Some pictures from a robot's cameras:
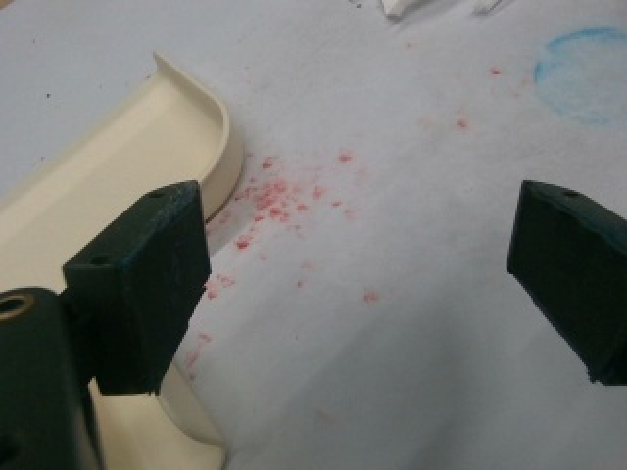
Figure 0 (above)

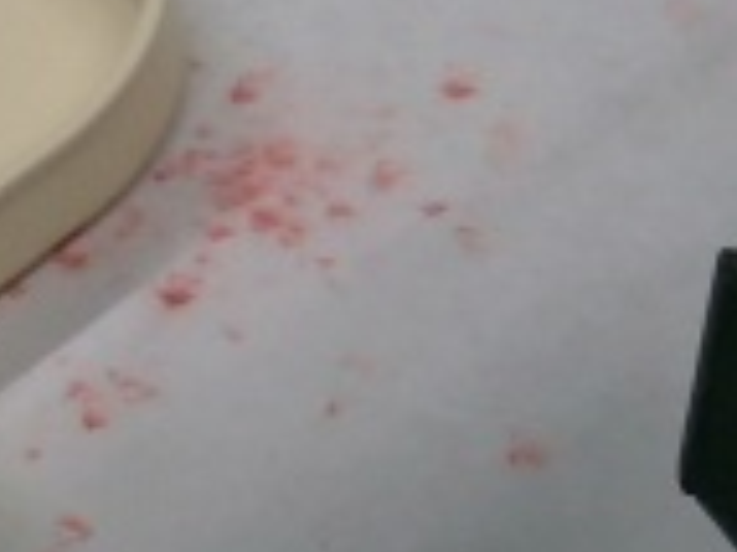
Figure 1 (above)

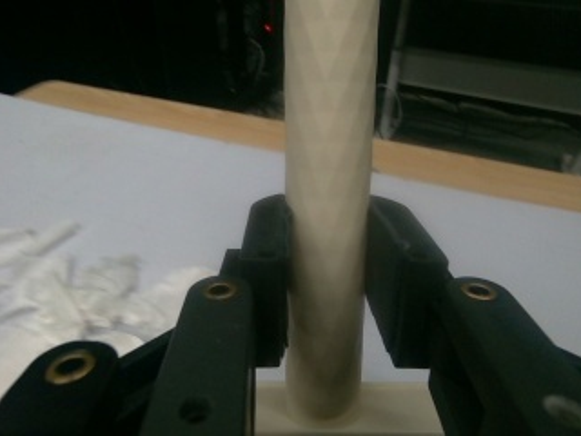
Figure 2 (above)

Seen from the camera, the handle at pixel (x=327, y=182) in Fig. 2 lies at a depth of 90 mm.
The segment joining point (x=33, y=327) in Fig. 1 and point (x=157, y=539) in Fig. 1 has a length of 38 mm.
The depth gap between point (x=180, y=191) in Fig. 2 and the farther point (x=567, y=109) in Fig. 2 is 989 mm.
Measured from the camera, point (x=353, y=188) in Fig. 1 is 158 mm away.
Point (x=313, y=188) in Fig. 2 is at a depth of 91 mm.
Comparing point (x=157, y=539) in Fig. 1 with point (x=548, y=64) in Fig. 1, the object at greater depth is point (x=548, y=64) in Fig. 1.
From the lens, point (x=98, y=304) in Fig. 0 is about 73 mm away.
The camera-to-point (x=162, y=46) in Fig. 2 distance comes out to 1440 mm.
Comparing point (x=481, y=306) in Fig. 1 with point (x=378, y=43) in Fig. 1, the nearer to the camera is point (x=481, y=306) in Fig. 1.
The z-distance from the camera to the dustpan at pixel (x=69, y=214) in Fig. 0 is 190 mm.
